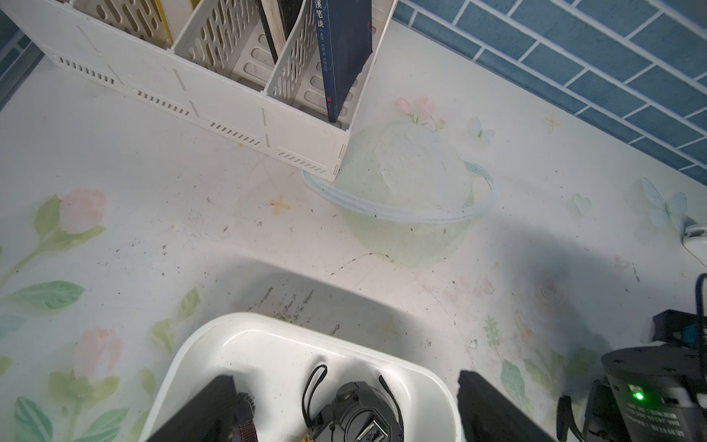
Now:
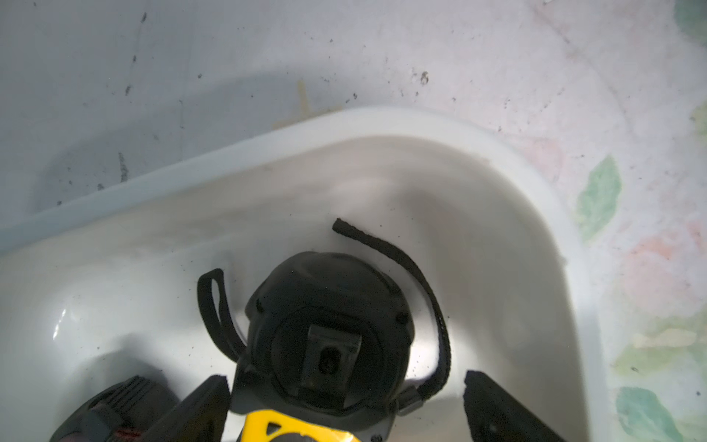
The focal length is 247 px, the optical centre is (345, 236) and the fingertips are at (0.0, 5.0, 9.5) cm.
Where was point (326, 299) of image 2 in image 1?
[380, 410]
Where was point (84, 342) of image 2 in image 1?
[226, 356]
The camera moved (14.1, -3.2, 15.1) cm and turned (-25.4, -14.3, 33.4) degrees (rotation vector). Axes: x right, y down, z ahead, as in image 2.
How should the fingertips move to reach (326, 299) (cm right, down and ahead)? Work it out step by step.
In image 1: (380, 410)
Lens distortion: small
With the camera's turn undone = (380, 410) rotated by (25.4, 14.3, -33.4) degrees = (491, 233)
Shift in x = 491 - 326 = 165 px
Pixels from centre = 491 - 345 = 146 px
Depth = (focal length * move right - pixels from centre * move ahead) / shift = (247 * 14.1 - 146 * 15.1) / 165 = (3482.7 - 2204.6) / 165 = 1278.1 / 165 = 7.7 cm
Right of the camera ≈ -0.6 cm
Down from the camera ≈ 1.8 cm
From the fingertips = (right, down, depth) - fingertips = (-0.6, 1.8, 7.7) - (0.0, 5.0, 9.5) = (-0.6, -3.2, -1.8) cm
Is that point where the fingertips would close? no
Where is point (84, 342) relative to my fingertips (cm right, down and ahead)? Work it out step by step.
In image 1: (226, 356)
Lens distortion: small
With the camera's turn undone = (226, 356) rotated by (25.4, 14.3, -33.4) degrees = (344, 261)
Shift in x = 344 - 84 = 260 px
Pixels from centre = 344 - 345 = -1 px
Depth = (focal length * move right - pixels from centre * move ahead) / shift = (247 * 14.1 - (-1) * 15.1) / 260 = (3482.7 - (-15.1)) / 260 = 3497.8 / 260 = 13.5 cm
Right of the camera ≈ -14.3 cm
Down from the camera ≈ 5.4 cm
From the fingertips = (right, down, depth) - fingertips = (-14.3, 5.4, 13.5) - (0.0, 5.0, 9.5) = (-14.3, 0.4, 4.0) cm
Is that point where the fingertips would close? no
